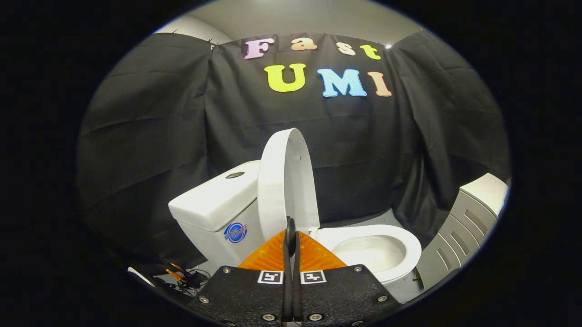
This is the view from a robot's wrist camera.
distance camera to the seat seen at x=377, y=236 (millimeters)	419
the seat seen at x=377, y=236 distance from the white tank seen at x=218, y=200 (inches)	21.2
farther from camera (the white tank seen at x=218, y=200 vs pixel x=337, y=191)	pixel x=337, y=191
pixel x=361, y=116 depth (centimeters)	99.3
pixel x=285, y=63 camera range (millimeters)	920
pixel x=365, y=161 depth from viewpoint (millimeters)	1066
